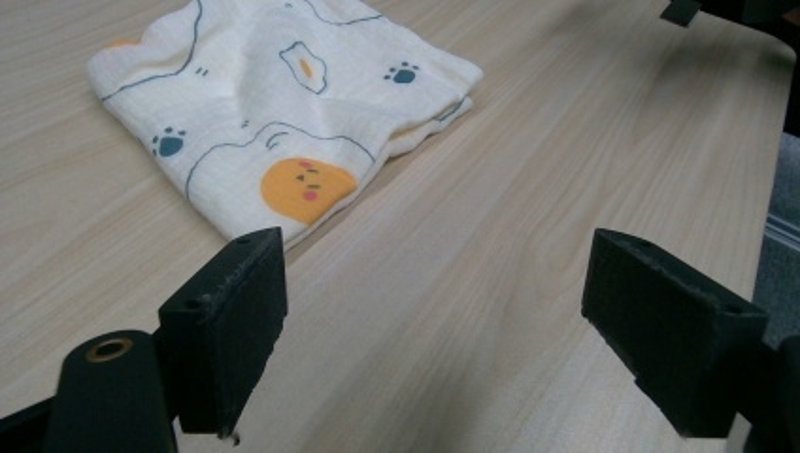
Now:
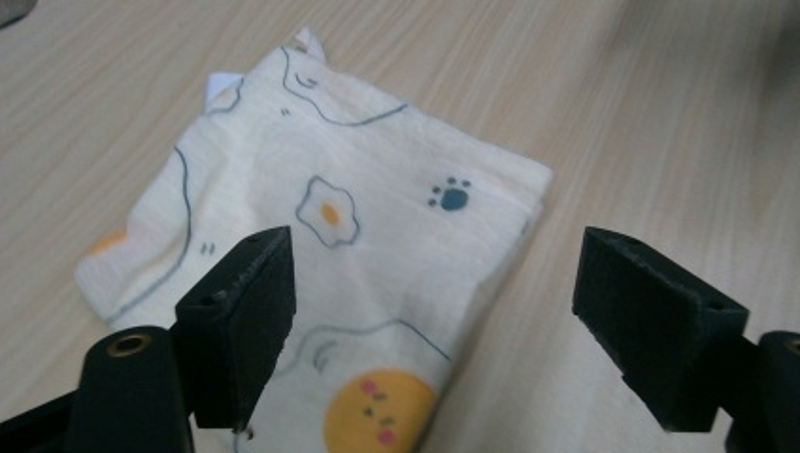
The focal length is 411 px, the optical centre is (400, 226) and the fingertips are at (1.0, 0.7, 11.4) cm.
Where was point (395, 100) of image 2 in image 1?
[374, 11]
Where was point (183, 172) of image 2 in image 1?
[198, 13]
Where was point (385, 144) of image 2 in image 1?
[360, 37]
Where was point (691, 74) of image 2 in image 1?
[609, 57]
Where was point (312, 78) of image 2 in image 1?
out of view
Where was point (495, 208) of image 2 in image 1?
[433, 84]
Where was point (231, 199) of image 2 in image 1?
[229, 45]
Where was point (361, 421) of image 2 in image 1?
[293, 182]
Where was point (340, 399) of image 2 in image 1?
[281, 165]
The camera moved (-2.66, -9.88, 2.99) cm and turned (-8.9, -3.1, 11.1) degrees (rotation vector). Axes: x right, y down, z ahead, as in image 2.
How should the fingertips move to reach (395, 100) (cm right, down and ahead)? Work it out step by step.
Match in image 1: (374, 11)
Lens distortion: small
Corrected for the turn = (374, 11) rotated by (8.9, 3.1, -11.1) degrees = (343, -68)
Shift in y = -68 - 100 = -168 px
Pixels from centre = -68 - 226 = -294 px
Depth = (focal length * move down - pixels from centre * move ahead) / shift = (411 * (-9.88) - (-294) * 2.99) / (-168) = (-4060.68 - (-879.06)) / (-168) = -3181.62 / (-168) = 18.9 cm
Right of the camera = (x - centre x) * depth / focal length = (395 - 400) * 18.9 / 411 = -0.2 cm
Down from the camera = (y - centre y) * depth / focal length = (100 - 226) * 18.9 / 411 = -5.8 cm
Offset = (right, down, depth) - fingertips = (-0.2, -5.8, 18.9) - (1.0, 0.7, 11.4) = (-1.2, -6.5, 7.5) cm
Is that point where the fingertips would close? no
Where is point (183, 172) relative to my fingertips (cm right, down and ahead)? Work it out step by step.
Match in image 1: (198, 13)
Lens distortion: small
Corrected for the turn = (198, 13) rotated by (8.9, 3.1, -11.1) degrees = (163, -22)
Shift in y = -22 - 172 = -194 px
Pixels from centre = -22 - 226 = -248 px
Depth = (focal length * move down - pixels from centre * move ahead) / shift = (411 * (-9.88) - (-248) * 2.99) / (-194) = (-4060.68 - (-741.52)) / (-194) = -3319.16 / (-194) = 17.1 cm
Right of the camera = (x - centre x) * depth / focal length = (183 - 400) * 17.1 / 411 = -9.0 cm
Down from the camera = (y - centre y) * depth / focal length = (172 - 226) * 17.1 / 411 = -2.2 cm
Offset = (right, down, depth) - fingertips = (-9.0, -2.2, 17.1) - (1.0, 0.7, 11.4) = (-10.0, -2.9, 5.7) cm
Is that point where the fingertips would close? no
